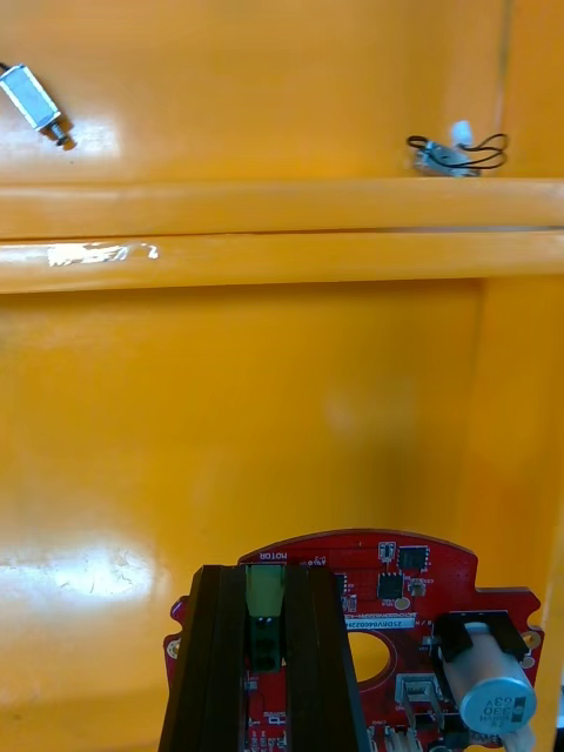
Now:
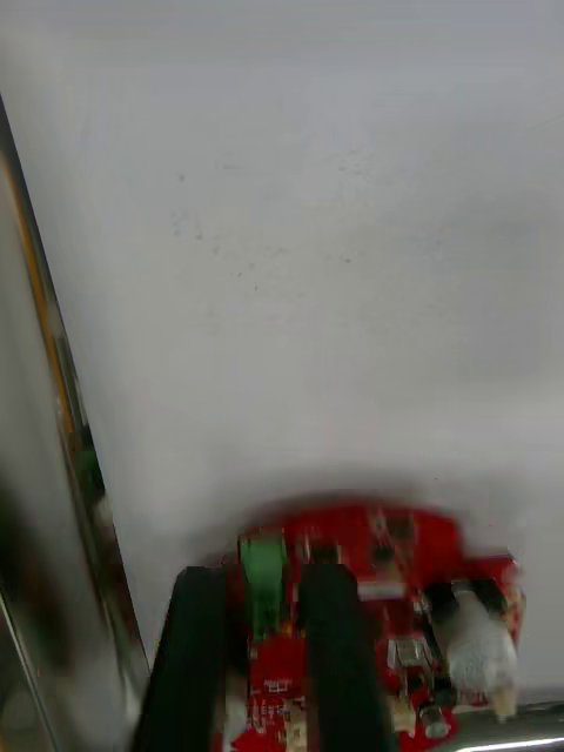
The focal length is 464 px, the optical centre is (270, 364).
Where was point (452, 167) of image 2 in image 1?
out of view
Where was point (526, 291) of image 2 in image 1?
out of view
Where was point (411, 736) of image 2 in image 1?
out of view
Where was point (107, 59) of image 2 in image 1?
out of view
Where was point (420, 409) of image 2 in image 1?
out of view
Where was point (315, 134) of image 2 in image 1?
out of view
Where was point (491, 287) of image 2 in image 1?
out of view
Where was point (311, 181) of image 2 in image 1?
out of view
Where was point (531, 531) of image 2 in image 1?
out of view
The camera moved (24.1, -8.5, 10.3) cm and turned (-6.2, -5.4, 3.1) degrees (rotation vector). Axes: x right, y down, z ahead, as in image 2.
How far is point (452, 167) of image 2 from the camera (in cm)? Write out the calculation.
In image 1: out of view, so can't triangulate
Estimated depth ≈ 8.9 cm
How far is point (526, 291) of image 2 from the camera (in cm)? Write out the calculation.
In image 1: out of view, so can't triangulate
Estimated depth ≈ 9.9 cm
